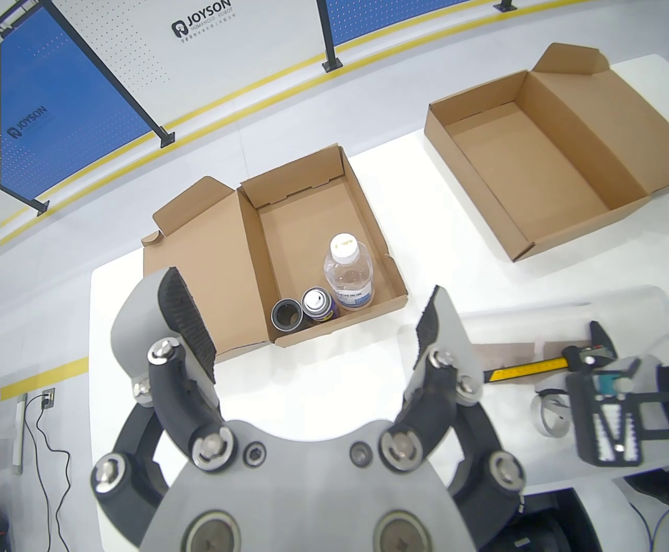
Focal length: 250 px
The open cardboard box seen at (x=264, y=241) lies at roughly 50.8 cm from the camera.
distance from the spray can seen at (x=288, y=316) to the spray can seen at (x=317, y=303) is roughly 7.1 cm
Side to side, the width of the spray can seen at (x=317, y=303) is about 4.2 cm.
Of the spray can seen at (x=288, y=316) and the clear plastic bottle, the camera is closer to the clear plastic bottle.
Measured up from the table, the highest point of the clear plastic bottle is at 18.4 cm.
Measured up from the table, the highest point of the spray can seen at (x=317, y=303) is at 11.0 cm.
